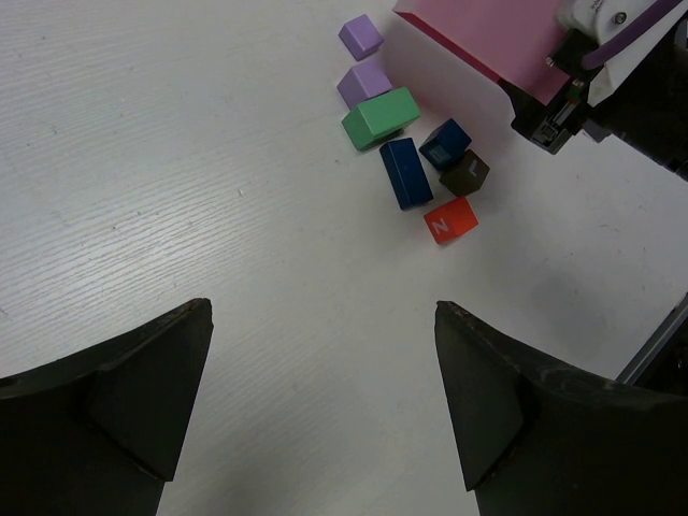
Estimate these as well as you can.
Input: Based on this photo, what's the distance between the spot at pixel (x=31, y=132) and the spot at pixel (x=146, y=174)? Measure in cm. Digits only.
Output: 7.2
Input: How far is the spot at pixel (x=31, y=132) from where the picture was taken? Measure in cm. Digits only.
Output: 27.0
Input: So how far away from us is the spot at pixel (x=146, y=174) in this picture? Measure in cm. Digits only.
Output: 29.5
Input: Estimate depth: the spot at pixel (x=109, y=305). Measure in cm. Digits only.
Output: 27.1
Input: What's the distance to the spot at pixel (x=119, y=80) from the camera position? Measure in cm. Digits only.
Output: 29.9
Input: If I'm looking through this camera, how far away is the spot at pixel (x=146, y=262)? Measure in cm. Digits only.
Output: 28.5
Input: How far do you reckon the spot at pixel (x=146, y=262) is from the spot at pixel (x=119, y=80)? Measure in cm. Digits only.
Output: 13.4
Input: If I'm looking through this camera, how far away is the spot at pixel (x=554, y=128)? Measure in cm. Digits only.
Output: 28.1
